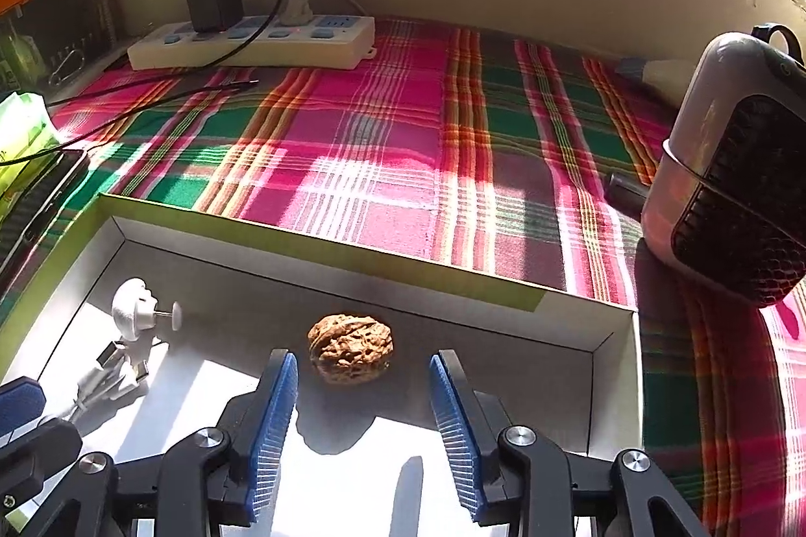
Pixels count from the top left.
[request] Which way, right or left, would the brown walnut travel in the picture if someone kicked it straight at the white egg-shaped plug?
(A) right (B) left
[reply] (B)
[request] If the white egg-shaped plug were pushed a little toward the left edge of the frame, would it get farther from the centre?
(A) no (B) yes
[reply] (B)
